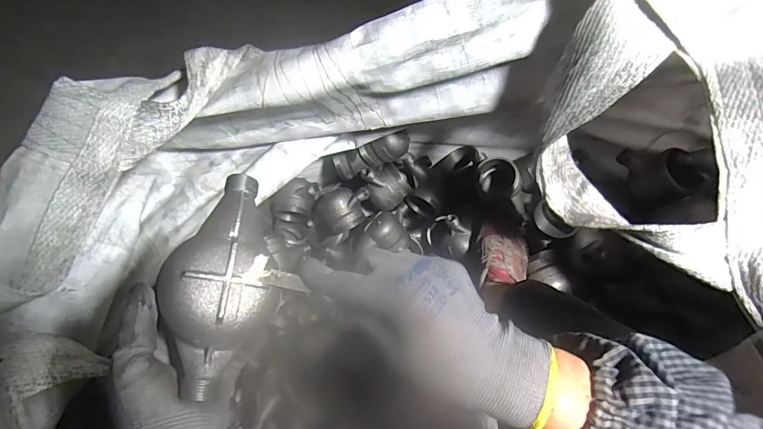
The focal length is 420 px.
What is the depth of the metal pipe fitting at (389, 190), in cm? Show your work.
Edges: (378, 169), (394, 209)
Actual size: about 8.8 cm
Size in pixels = sqrt((394 - 378)^2 + (209 - 169)^2) = 43 px
Distance = focal length * actual size / size in pixels = 420 * 8.8 / 43 = 86.0 cm
